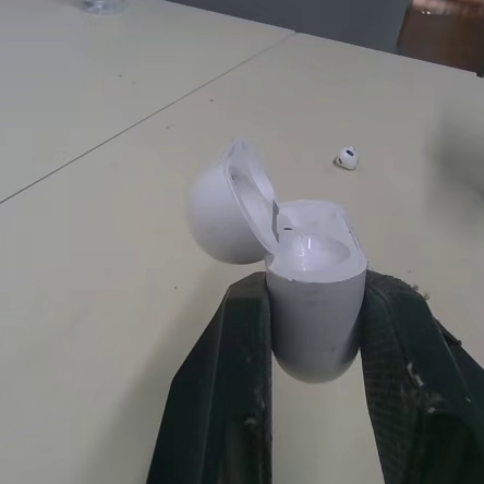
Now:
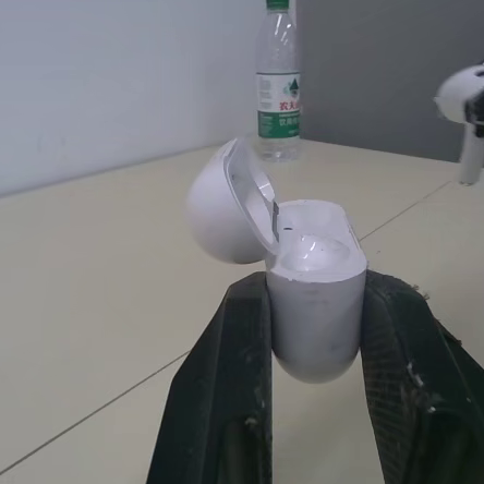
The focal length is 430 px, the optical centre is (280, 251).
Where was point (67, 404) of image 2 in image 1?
out of view
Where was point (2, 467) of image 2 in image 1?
out of view
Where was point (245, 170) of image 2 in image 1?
moved
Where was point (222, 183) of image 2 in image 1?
moved
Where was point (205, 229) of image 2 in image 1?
moved
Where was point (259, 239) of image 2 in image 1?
moved
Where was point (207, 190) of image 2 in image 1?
moved
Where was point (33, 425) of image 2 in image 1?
out of view
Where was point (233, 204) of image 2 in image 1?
moved
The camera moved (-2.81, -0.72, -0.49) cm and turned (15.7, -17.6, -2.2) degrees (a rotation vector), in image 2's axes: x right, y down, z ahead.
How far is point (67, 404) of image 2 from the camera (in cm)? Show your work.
Same point in image 1: out of view, so can't triangulate
Estimated depth ≈ 23.3 cm
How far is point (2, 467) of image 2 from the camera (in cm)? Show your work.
Same point in image 1: out of view, so can't triangulate
Estimated depth ≈ 19.8 cm
